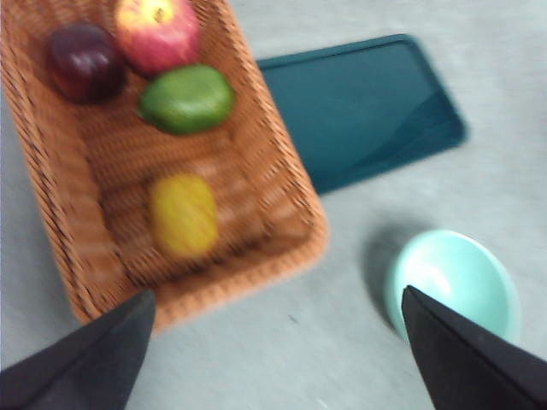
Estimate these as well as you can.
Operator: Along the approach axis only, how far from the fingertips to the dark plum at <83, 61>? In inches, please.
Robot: roughly 8.7 inches
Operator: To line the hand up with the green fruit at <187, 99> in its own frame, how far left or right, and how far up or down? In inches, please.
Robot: left 3.1 inches, up 1.6 inches
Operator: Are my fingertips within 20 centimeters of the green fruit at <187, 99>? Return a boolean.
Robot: false
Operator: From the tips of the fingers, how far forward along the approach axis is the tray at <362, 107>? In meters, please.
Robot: roughly 0.356 meters
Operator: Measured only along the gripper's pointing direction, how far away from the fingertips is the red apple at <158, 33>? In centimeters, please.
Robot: roughly 24.4 centimeters
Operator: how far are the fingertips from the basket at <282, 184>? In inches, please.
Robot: roughly 8.7 inches
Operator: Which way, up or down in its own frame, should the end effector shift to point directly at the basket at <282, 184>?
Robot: down
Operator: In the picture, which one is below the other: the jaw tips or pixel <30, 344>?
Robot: pixel <30, 344>
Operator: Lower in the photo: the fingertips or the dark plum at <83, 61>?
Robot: the fingertips
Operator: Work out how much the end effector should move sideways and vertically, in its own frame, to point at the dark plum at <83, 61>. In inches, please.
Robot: left 6.1 inches, up 2.8 inches
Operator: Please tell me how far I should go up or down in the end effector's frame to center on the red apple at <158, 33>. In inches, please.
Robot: up 3.6 inches
